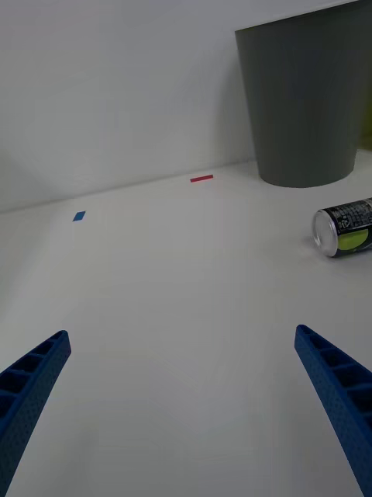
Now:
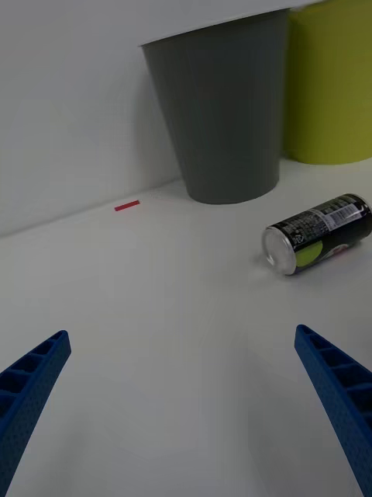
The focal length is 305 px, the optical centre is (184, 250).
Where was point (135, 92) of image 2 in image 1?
[224, 73]
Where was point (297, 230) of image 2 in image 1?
[345, 216]
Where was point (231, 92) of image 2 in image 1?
[311, 79]
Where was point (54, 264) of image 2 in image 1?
[133, 219]
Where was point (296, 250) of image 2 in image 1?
[339, 234]
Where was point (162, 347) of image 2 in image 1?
[205, 294]
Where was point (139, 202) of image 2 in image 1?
[212, 176]
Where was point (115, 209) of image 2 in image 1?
[190, 180]
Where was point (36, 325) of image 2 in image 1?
[112, 262]
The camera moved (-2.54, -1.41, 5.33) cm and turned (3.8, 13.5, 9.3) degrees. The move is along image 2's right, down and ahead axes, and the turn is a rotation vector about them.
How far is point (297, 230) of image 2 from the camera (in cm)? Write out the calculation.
Same point in image 1: (345, 216)
Lens distortion: small
With the camera's turn undone = (345, 216) rotated by (-3.8, -13.5, -9.3) degrees = (256, 221)
Disparity in x = 256 − 297 = -41 px
Pixels from centre = 256 − 184 = 72 px
Depth = (focal length × move right − pixels from centre × move ahead) ÷ disparity = (305 × (-2.54) − 72 × 5.33) ÷ (-41) = (-774.7 − 383.76) ÷ (-41) = -1158.46 ÷ (-41) = 28.3 cm
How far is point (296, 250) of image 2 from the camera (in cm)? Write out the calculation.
Same point in image 1: (339, 234)
Lens distortion: small
With the camera's turn undone = (339, 234) rotated by (-3.8, -13.5, -9.3) degrees = (254, 238)
Disparity in x = 254 − 296 = -42 px
Pixels from centre = 254 − 184 = 70 px
Depth = (focal length × move right − pixels from centre × move ahead) ÷ disparity = (305 × (-2.54) − 70 × 5.33) ÷ (-42) = (-774.7 − 373.1) ÷ (-42) = -1147.8 ÷ (-42) = 27.3 cm
